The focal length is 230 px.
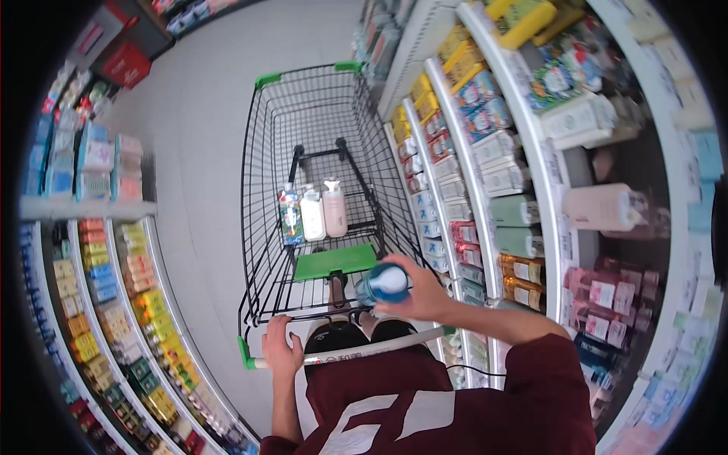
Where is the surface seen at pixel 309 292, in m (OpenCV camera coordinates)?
(-0.323, 0.293, 1.079)

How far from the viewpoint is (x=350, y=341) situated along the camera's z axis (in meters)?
0.697

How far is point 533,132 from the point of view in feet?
1.223

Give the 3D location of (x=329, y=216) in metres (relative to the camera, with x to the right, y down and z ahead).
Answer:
(-0.179, -0.062, 0.905)

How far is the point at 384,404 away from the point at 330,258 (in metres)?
0.503

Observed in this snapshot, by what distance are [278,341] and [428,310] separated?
0.316m

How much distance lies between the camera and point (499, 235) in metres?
0.645

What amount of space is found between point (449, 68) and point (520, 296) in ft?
2.497

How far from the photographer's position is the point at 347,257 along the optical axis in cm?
72.0

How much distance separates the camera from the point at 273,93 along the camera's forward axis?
672mm

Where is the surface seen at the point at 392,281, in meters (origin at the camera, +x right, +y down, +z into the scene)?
(0.025, 0.071, 0.335)

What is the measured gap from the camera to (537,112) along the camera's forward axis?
36.5 cm

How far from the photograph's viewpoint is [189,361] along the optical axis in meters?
1.046

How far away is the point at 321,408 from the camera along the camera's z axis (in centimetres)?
41.2

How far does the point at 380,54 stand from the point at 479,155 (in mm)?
586

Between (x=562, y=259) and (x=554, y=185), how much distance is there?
0.559 feet

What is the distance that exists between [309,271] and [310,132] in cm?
57.8

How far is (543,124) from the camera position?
365mm
